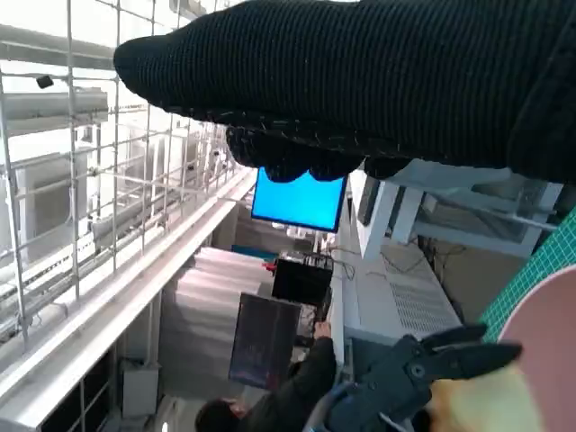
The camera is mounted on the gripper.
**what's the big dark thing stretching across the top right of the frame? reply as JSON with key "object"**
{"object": "black gloved hand"}

**Report the depth value at the glove at column 360, row 81. Answer in millimeters. Roughly is fine. Answer in a sentence.**
The distance between the camera and the glove at column 360, row 81 comes out to 74 millimeters.

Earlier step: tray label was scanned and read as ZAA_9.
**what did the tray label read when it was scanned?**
The tray label read ZAA_9.

**Point column 357, row 59 and point column 462, row 151: distance in millimeters? Roughly is fine. Answer in a sentence.**
The vector from point column 357, row 59 to point column 462, row 151 has a length of 28 millimeters.

**What's the range from the camera to point column 292, row 29 in millimeters? Roughly is fine. Answer in a sentence.**
The estimated depth of point column 292, row 29 from the camera is 76 millimeters.

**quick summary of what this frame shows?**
A sideways view of an indoor workspace with a dark gloved hand across the top, a lit screen and a person in dark clothing in the background, and a blurry pink surface at the right edge.

